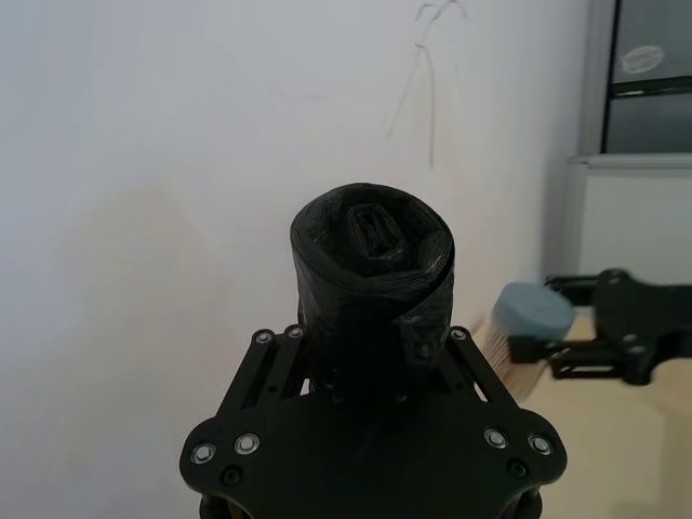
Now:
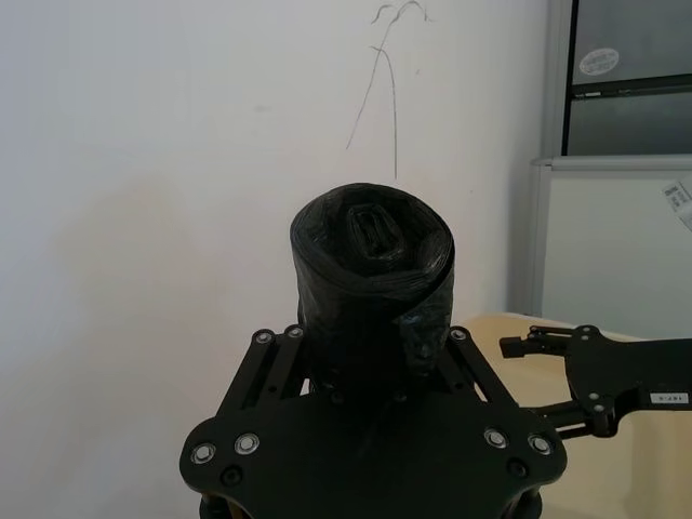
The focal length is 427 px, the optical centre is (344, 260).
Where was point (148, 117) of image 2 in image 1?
[219, 104]
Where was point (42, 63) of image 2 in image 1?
[139, 56]
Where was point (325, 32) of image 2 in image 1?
[371, 30]
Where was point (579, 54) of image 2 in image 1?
[620, 52]
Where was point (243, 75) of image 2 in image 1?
[298, 68]
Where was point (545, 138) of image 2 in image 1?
[583, 137]
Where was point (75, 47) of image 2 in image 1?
[164, 42]
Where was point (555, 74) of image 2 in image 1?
[594, 72]
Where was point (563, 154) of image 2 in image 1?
[602, 151]
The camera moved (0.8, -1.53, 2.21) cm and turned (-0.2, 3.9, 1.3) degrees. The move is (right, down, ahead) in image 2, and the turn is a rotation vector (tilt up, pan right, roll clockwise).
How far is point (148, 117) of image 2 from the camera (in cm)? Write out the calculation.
In image 1: (219, 104)
Lens distortion: small
With the camera's turn undone = (219, 104) rotated by (0.2, -3.9, -1.3) degrees = (183, 102)
Disparity in x = 183 − 148 = 35 px
Pixels from centre = 183 − 344 = -161 px
Depth = (focal length × move right − pixels from centre × move ahead) / disparity = (427 × 0.8 − (-161) × 2.21) / 35 = (341.6 − (-355.81)) / 35 = 697.41 / 35 = 19.9 cm
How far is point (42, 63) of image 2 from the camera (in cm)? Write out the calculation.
In image 1: (139, 56)
Lens distortion: small
With the camera's turn undone = (139, 56) rotated by (0.2, -3.9, -1.3) degrees = (97, 52)
Disparity in x = 97 − 42 = 55 px
Pixels from centre = 97 − 344 = -247 px
Depth = (focal length × move right − pixels from centre × move ahead) / disparity = (427 × 0.8 − (-247) × 2.21) / 55 = (341.6 − (-545.87)) / 55 = 887.47 / 55 = 16.1 cm
